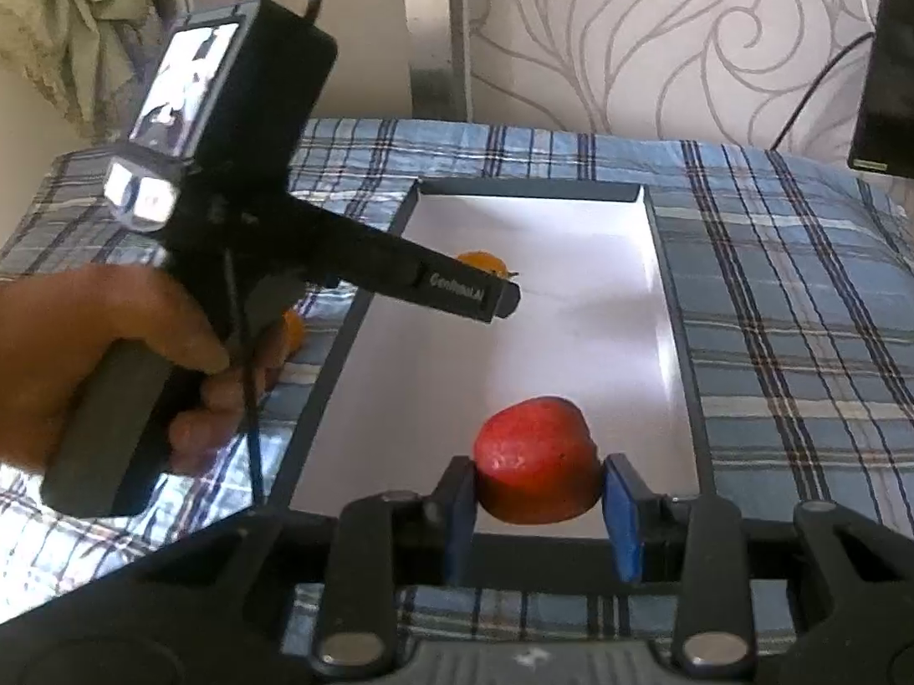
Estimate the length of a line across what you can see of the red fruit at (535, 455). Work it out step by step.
Actual span ≈ 3.0 cm
Opposite edges: (529, 399), (544, 523)
Span in pixels = √((544 − 529)² + (523 − 399)²) = 125 px
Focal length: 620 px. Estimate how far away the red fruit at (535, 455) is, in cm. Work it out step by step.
Depth = focal length × actual span / span in pixels = 620 × 3.0 / 125 = 14.9 cm
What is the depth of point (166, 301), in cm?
16.4
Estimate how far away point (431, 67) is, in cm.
65.1
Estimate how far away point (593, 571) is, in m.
0.225
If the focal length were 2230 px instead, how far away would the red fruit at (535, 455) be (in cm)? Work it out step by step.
Depth = focal length × actual span / span in pixels = 2230 × 3.0 / 125 = 53.5 cm
